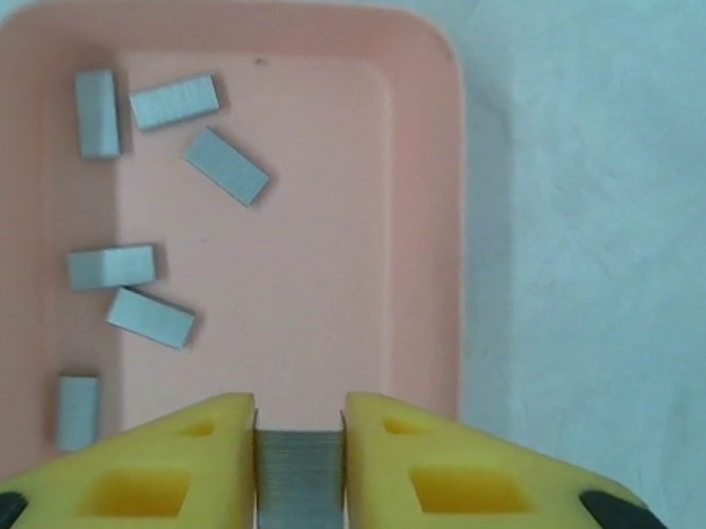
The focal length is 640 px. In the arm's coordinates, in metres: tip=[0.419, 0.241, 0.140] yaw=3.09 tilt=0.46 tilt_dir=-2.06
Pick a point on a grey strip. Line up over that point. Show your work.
Grey strip: at (299, 462)
Spot straight below the gripper: (300, 430)
Error right in the picture: about -0.002 m
Error up in the picture: about 0.000 m
Picture right, in the arm's axes = (cos(yaw), sin(yaw)) = (cos(3.09), sin(3.09)) = (-0.999, 0.052)
Picture up, in the arm's axes = (-sin(yaw), cos(yaw)) = (-0.052, -0.999)
Move = error right * picture right + error up * picture up = -0.002 * (-0.999, 0.052) + 0.000 * (-0.052, -0.999) = (0.002, 0.000) m
New position = tip + move = (0.419, 0.241) + (0.002, 0.000) = (0.421, 0.241) m
Distance to move = sqrt(0.002^2 + 0.000^2) = 0.002 m
Already lined up (within 0.02 m)? 0.002 < 0.02, so yes
